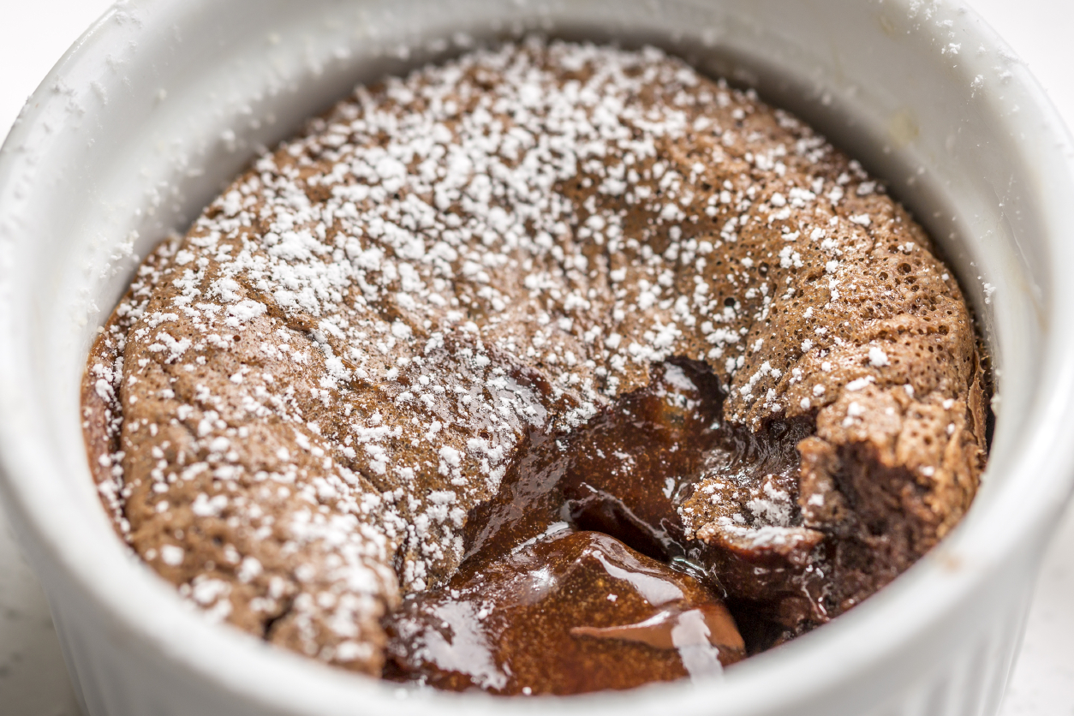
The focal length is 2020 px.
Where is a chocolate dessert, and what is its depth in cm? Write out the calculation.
Position in the image: (541, 382)
Opposite edges: (83, 403), (977, 353)
Apparent size = √((977 − 83)² + (403 − 353)²) = 895 px
Physical size ≈ 7.2 cm
Depth = focal length × physical size ÷ apparent size = 2020 × 7.2 ÷ 895 = 16.3 cm
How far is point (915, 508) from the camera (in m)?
0.150
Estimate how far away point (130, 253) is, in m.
0.163
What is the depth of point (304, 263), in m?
0.164
